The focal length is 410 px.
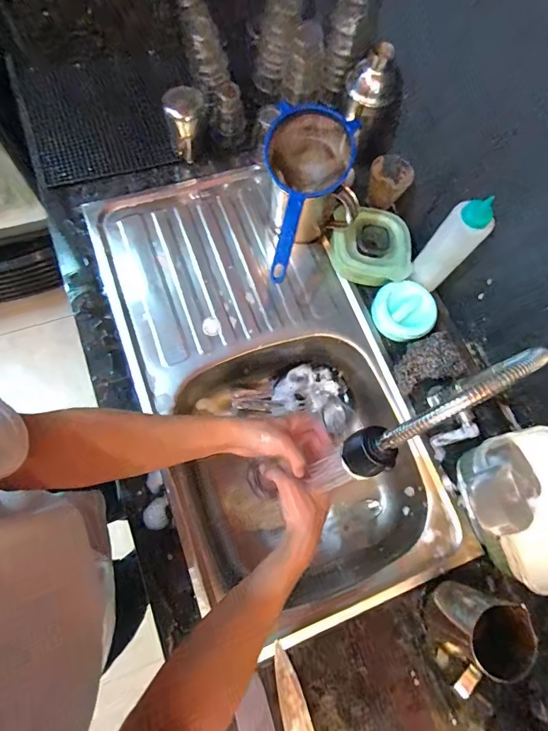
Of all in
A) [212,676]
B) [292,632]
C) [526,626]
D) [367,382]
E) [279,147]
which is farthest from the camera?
[367,382]

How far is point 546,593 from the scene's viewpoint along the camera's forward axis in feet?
1.677

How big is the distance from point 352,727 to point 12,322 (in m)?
1.536

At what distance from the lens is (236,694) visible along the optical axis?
1.281 feet

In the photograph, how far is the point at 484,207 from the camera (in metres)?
0.543

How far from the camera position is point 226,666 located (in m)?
0.406

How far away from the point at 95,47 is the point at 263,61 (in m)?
0.361

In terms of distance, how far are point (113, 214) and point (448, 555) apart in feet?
2.480

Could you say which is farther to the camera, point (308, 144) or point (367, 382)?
point (367, 382)

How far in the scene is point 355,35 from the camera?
67.3 centimetres

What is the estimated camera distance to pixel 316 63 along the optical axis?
698mm

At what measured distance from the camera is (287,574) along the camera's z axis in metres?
0.470

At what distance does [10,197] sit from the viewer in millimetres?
1204

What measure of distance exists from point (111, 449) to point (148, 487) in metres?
0.163

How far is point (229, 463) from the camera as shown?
0.677 metres

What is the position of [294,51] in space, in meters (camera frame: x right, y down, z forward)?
(0.034, -0.523, 0.677)

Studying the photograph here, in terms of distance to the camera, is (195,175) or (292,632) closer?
(292,632)

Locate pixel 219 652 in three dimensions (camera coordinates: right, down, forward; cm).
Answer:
(-5.5, 29.2, 41.5)

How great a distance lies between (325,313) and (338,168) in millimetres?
229

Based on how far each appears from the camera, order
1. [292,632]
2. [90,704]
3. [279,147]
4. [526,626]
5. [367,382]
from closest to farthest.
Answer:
1. [90,704]
2. [526,626]
3. [292,632]
4. [279,147]
5. [367,382]

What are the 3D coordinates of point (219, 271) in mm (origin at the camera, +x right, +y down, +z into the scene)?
(-93, -161, 697)

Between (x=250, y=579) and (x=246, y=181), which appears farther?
(x=246, y=181)

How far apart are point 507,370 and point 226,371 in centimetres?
46.9
